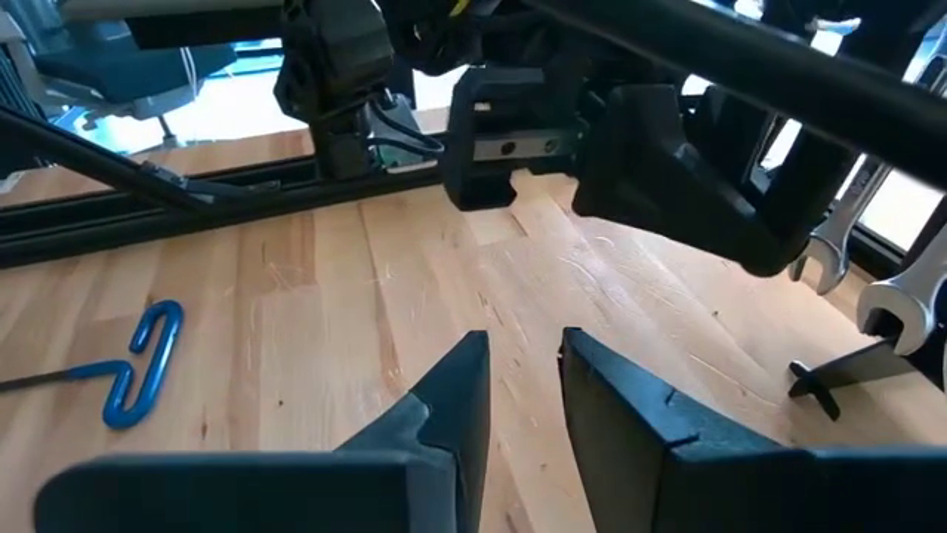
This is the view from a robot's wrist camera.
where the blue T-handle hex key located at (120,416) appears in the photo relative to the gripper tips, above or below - below
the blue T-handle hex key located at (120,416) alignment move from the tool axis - left by 9 in, then down by 5 in
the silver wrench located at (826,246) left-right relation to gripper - right
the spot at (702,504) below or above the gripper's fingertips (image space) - below
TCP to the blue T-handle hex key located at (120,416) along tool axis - 5 in
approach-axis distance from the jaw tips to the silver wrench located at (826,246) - 4 in
